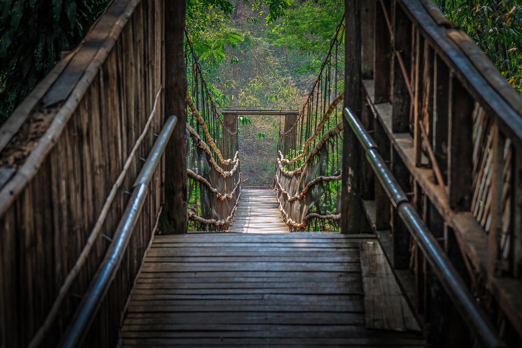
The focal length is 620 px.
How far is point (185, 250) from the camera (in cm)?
405.4
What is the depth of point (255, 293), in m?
3.692
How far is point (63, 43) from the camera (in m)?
4.170
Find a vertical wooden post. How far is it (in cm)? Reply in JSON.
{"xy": [496, 202], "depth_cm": 270.8}
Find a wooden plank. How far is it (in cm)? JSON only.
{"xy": [271, 341], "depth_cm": 339.4}
